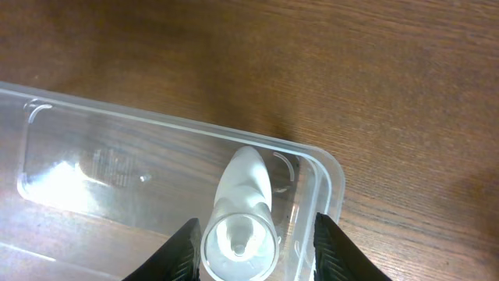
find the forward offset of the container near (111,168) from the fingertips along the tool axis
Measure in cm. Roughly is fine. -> 15 cm in the pointing direction.
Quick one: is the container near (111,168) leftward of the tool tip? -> Yes
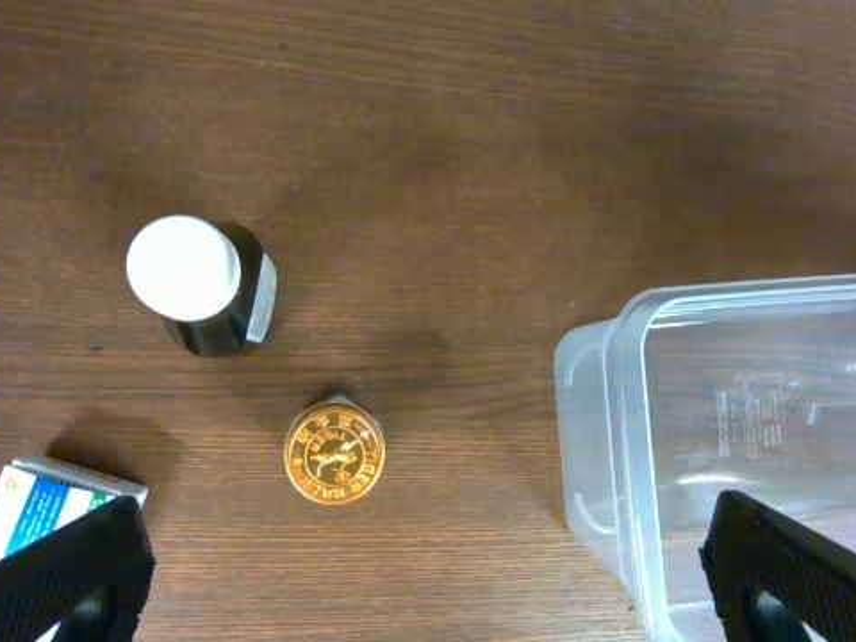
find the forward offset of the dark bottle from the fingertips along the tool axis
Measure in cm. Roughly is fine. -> 9 cm in the pointing direction.
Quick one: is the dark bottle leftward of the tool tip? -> Yes
